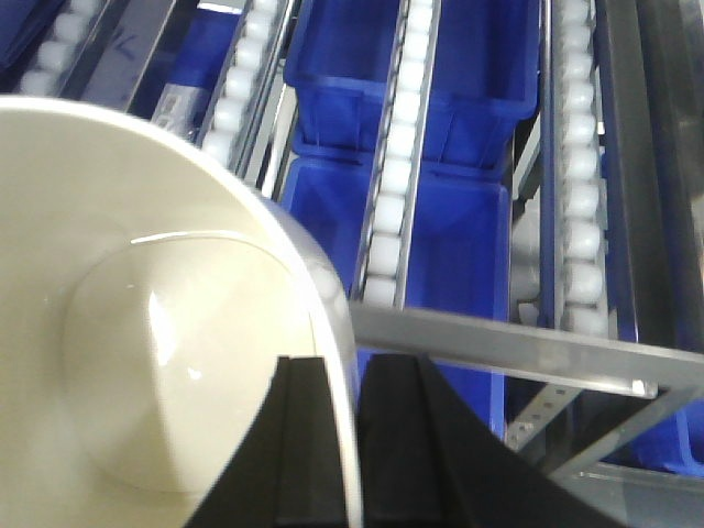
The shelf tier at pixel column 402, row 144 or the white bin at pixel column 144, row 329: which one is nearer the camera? The white bin.
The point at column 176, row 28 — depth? Roughly 50 centimeters.
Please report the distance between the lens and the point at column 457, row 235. Roughly 98 centimeters.
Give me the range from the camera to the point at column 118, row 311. Roughly 17 centimeters.
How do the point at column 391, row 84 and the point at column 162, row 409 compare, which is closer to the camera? The point at column 162, row 409.
